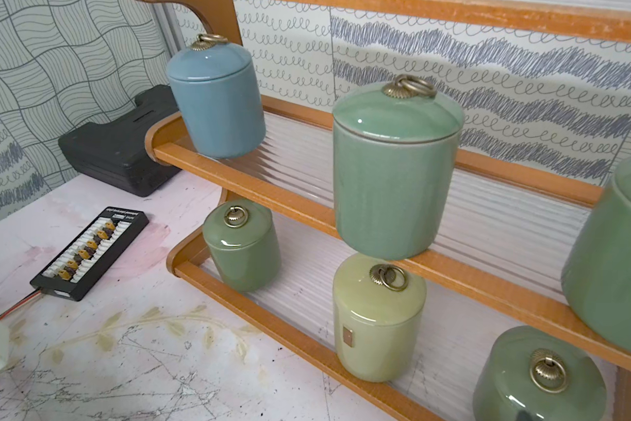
Q: For this image, determine the depth of the sage green canister at pixel <239, 232>. I need it in m.
A: 0.354
Q: For a two-finger grasp, how wide is the sage green canister at pixel <239, 232>, in m?
A: 0.070
Q: the depth at the black plastic case at pixel <102, 149>, in m?
A: 0.549
